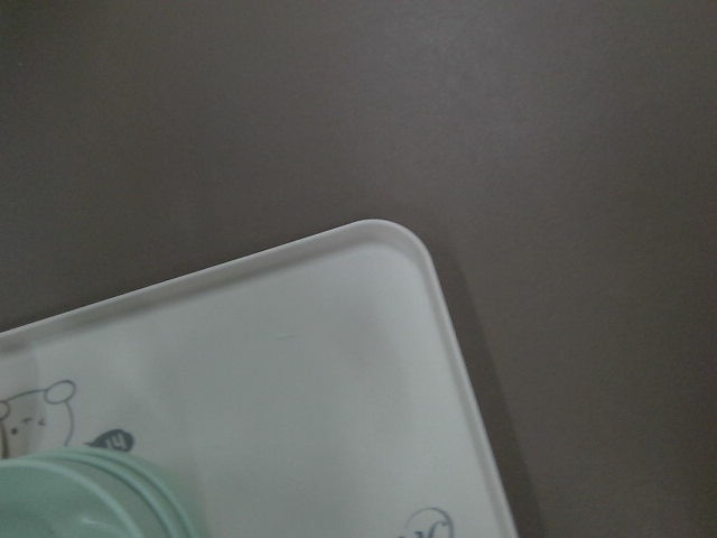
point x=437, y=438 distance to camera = 27.7 centimeters
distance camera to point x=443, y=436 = 27.7 centimeters
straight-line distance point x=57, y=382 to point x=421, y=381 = 21.1 centimeters
